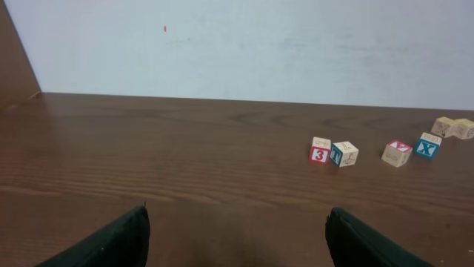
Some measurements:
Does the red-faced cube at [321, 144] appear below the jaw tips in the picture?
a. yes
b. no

b. no

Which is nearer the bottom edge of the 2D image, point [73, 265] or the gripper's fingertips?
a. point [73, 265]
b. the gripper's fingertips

a. point [73, 265]

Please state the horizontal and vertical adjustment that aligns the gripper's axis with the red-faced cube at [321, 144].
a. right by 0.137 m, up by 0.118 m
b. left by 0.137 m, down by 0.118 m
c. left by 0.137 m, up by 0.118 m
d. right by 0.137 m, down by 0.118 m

d. right by 0.137 m, down by 0.118 m

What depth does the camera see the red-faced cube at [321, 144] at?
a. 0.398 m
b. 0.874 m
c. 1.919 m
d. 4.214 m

a. 0.398 m

